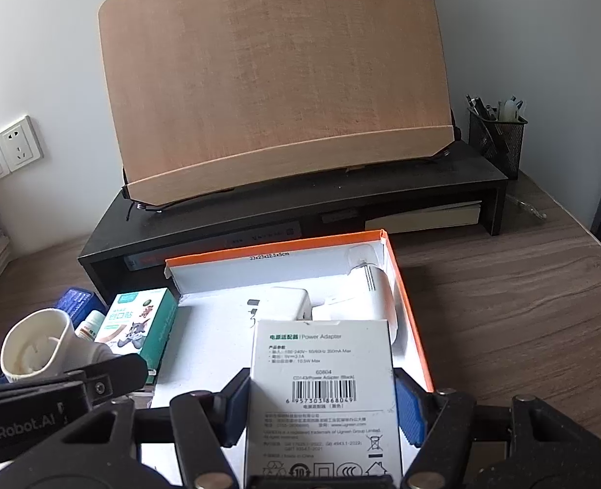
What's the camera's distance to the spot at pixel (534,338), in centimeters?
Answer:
26.7 centimeters from the camera.
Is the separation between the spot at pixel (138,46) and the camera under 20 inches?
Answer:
yep
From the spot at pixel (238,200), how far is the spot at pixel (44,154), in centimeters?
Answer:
roughly 40.3 centimeters
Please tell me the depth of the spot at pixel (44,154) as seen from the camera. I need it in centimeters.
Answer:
Maybe 49.6 centimeters.
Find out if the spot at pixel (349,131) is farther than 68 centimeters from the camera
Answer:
nope
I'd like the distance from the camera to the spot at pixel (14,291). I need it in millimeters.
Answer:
The depth is 483 millimeters.
